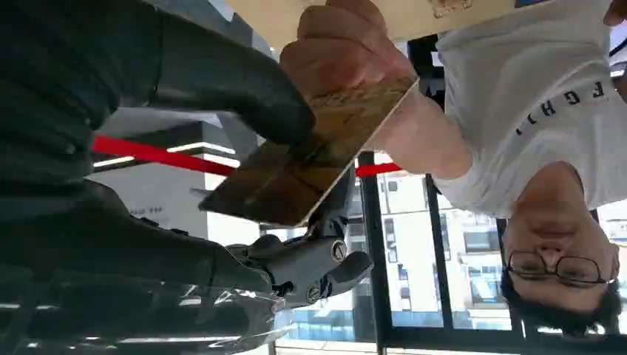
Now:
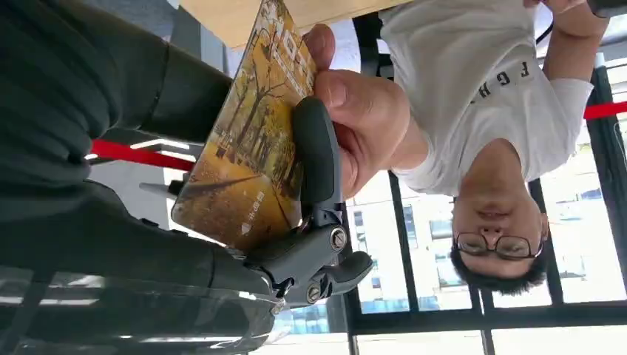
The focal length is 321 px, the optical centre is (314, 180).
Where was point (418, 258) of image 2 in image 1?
[452, 271]
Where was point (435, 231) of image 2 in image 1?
[471, 243]
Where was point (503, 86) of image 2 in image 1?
[570, 106]
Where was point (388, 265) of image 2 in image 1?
[418, 276]
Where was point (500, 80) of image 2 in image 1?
[568, 99]
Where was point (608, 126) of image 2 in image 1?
out of view
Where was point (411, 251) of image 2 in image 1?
[446, 265]
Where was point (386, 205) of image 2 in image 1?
[421, 215]
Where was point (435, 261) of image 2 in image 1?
[469, 275]
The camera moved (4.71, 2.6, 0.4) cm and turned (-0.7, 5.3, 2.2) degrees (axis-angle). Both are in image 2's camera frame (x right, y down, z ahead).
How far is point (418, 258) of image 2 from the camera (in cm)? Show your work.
Same point in image 1: (452, 271)
Lens distortion: small
Without the rotation = (452, 271) rotated by (0.7, -5.3, -2.2) degrees = (421, 259)
Disparity in x = 421 − 418 = 3 px, too small to triangulate
Depth ≈ 344.9 cm
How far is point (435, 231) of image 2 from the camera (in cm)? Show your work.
Same point in image 1: (471, 243)
Lens distortion: small
Without the rotation = (471, 243) rotated by (0.7, -5.3, -2.2) degrees = (438, 231)
Disparity in x = 438 − 435 = 3 px, too small to triangulate
Depth ≈ 342.7 cm
